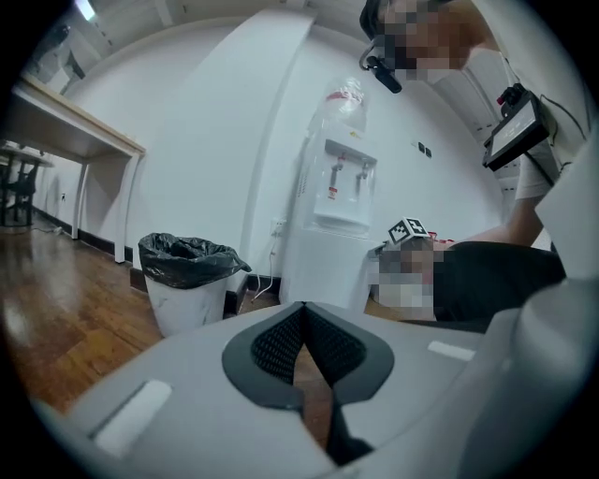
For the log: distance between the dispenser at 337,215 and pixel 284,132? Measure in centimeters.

63.9 cm

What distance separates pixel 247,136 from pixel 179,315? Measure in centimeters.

63.0 cm

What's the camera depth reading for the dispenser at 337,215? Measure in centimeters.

51.9 cm

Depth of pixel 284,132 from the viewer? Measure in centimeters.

73.2 cm

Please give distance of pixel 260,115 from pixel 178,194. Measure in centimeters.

47.0 cm

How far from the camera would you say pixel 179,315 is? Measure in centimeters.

21.3 cm

